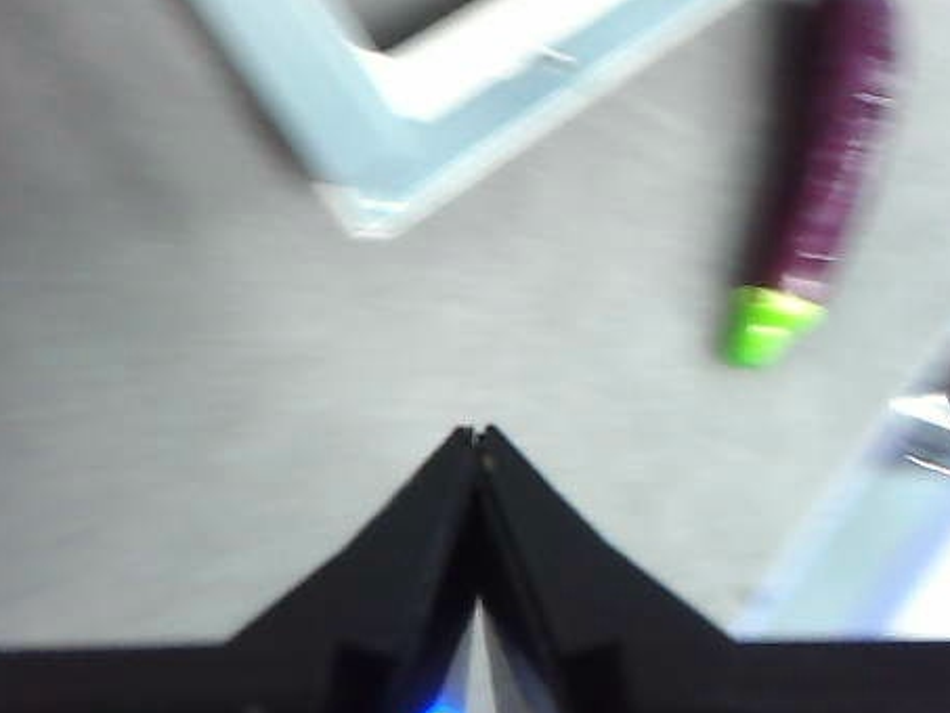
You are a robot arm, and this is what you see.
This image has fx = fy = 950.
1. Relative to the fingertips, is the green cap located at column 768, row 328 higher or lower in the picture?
higher
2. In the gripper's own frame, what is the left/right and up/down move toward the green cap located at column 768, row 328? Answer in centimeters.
right by 10.5 cm; down by 7.1 cm
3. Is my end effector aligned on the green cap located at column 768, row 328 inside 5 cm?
no
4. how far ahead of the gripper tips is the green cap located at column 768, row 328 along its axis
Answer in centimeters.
20.9 cm
